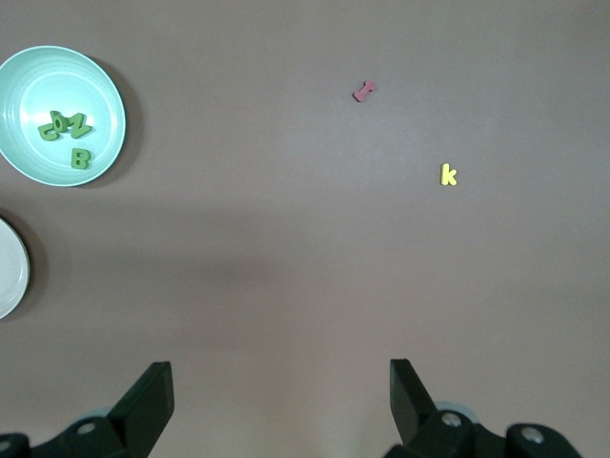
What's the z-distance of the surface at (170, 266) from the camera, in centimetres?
roughly 60.2 cm

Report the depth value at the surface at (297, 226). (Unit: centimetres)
roughly 59.4 cm

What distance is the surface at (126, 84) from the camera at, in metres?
roughly 0.555 m

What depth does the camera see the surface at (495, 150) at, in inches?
roughly 22.8 in

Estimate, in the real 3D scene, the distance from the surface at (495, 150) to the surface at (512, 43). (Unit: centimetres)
roughly 16.0 cm

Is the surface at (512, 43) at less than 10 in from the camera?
no

